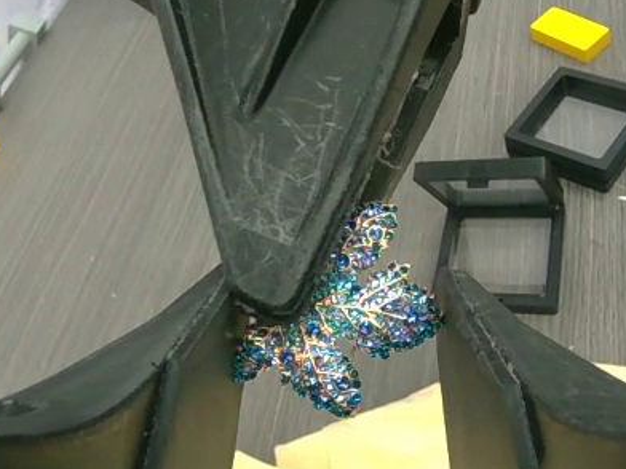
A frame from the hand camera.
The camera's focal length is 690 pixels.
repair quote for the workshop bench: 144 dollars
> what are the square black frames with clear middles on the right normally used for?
they're normally used to hold and display small items.
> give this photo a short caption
sparkly leaf brooch by a gripper
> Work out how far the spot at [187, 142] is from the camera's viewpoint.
About 570 millimetres
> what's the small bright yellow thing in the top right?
it looks like a small yellow rectangular block.
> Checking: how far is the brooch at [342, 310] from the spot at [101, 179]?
About 495 millimetres
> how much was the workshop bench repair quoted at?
144 dollars
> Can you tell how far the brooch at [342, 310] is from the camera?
About 128 millimetres
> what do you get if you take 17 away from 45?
28
